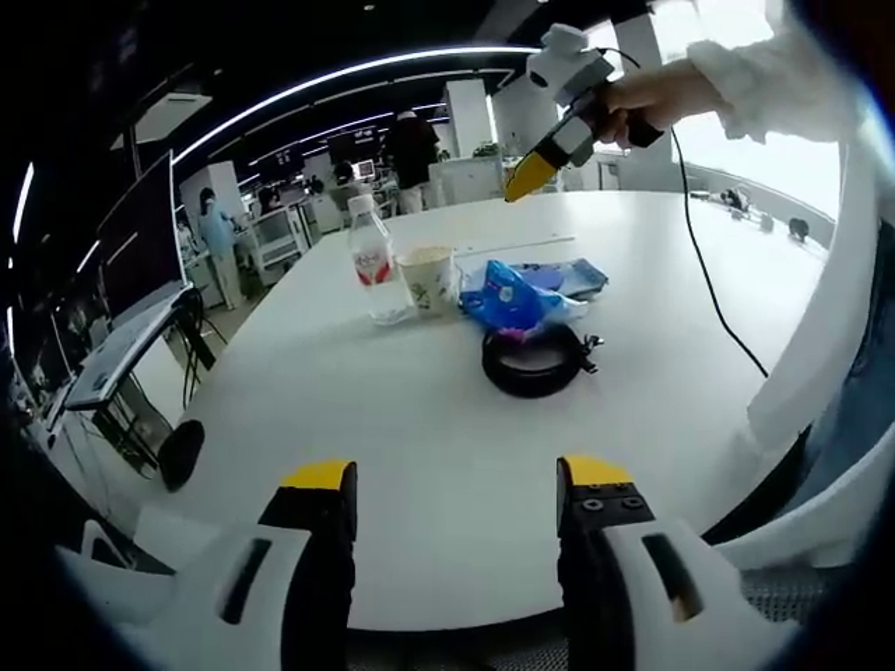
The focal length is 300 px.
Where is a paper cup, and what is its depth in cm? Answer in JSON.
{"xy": [428, 278], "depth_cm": 36.6}
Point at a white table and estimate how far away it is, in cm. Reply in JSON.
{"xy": [420, 420], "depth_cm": 25.7}
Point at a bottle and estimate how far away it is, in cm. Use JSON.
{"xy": [371, 262], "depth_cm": 34.9}
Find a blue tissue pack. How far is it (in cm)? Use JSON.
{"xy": [505, 298], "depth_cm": 34.7}
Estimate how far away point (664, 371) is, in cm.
24.6
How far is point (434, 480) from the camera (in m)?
0.204
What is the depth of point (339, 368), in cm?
33.9
